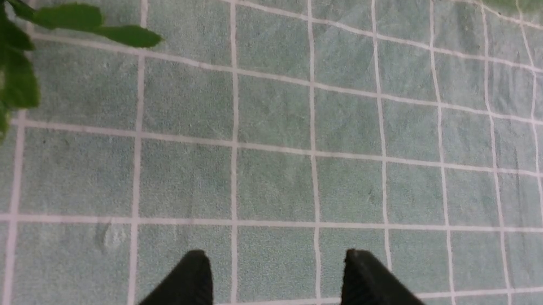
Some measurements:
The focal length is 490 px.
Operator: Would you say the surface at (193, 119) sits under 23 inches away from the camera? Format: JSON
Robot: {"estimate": true}
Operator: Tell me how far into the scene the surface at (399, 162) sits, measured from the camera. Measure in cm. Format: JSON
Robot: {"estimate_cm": 29.4}
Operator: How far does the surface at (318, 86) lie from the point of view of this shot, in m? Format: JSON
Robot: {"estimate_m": 0.277}
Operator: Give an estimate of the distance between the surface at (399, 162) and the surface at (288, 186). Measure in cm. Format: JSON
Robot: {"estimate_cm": 7.9}
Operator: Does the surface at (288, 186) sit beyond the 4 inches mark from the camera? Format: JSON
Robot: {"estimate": true}
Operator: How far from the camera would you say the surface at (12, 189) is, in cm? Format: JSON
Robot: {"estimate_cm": 19.5}
